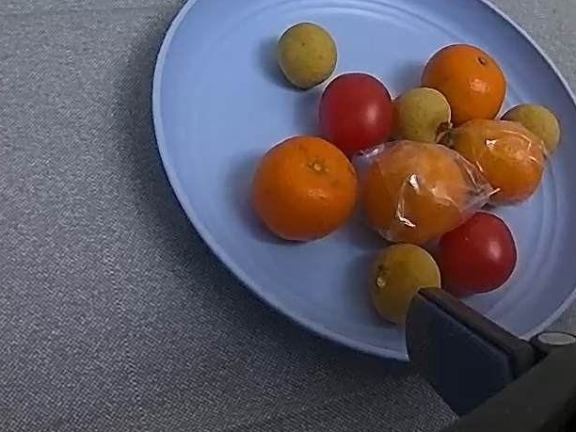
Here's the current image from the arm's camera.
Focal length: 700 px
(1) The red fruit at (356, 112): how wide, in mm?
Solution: Close to 32 mm.
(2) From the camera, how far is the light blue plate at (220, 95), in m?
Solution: Depth: 0.289 m.
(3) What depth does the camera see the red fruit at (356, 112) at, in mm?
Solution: About 272 mm.
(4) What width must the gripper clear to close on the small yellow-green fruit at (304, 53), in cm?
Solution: Probably around 2.6 cm.
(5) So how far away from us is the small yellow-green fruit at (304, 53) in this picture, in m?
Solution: 0.291 m from the camera.
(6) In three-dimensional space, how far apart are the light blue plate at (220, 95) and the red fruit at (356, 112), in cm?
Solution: Roughly 5.6 cm.
